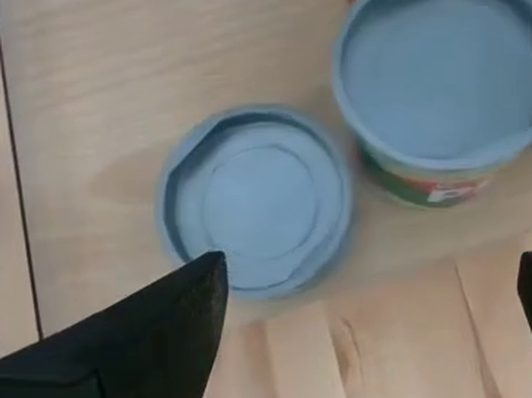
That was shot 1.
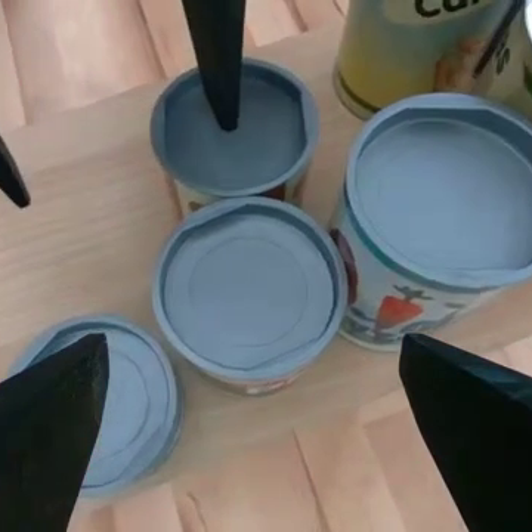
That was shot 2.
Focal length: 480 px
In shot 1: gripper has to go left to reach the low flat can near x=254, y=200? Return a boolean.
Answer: True
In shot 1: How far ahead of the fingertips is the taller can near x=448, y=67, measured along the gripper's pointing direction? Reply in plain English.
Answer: The taller can near x=448, y=67: 4.6 centimetres.
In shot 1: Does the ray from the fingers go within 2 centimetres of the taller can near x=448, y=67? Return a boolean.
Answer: False
